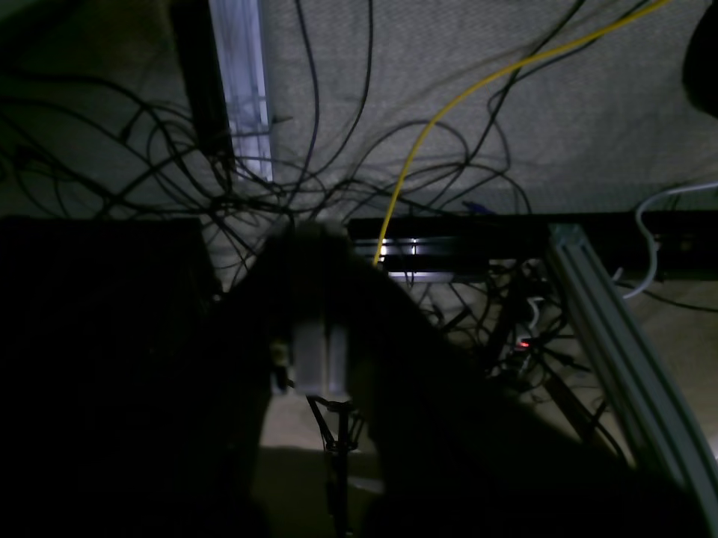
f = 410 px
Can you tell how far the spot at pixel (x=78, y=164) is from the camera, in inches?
27.1in
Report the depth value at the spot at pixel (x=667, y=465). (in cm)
48.5cm
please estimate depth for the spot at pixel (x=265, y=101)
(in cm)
56.9cm
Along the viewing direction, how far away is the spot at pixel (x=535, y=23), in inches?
21.9in
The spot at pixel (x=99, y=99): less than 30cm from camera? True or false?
false
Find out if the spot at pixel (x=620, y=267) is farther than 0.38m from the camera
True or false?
true
